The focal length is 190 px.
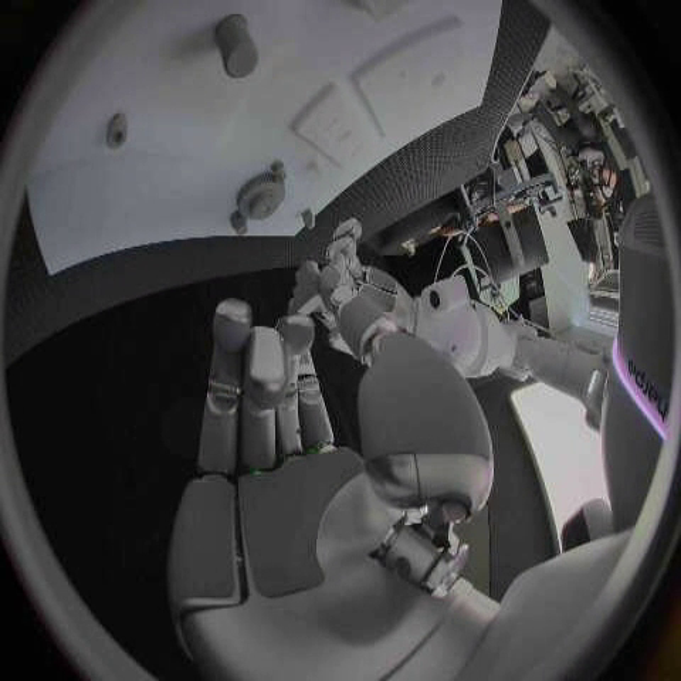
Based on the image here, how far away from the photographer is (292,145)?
0.156m

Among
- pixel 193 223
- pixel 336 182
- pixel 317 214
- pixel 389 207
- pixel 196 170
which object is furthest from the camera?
pixel 389 207

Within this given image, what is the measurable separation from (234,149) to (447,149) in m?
0.369

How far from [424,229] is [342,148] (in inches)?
47.23

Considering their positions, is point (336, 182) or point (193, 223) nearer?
point (193, 223)

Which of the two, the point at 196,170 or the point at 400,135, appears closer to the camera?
the point at 196,170

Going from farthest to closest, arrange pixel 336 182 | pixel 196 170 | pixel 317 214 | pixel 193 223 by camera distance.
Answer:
pixel 317 214
pixel 336 182
pixel 193 223
pixel 196 170

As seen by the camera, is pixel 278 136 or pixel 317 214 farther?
pixel 317 214

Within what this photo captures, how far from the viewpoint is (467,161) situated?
0.316 meters

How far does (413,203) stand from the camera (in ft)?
1.645

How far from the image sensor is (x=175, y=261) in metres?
0.209

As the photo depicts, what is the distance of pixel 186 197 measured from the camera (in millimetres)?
135

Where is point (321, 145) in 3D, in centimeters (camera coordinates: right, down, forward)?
(-1.5, -17.2, 16.9)

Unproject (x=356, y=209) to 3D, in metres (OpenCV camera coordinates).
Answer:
(0.049, -0.239, 0.396)

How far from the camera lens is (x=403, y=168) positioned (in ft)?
0.955

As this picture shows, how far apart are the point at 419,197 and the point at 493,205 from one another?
2.663 feet

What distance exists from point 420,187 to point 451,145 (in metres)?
0.160

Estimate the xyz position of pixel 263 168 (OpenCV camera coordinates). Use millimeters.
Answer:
(-78, -149, 166)

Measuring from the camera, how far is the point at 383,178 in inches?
12.03

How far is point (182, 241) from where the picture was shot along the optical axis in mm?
188

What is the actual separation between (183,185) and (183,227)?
0.060 meters

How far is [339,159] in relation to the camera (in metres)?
0.208

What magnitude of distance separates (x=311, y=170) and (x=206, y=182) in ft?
0.429
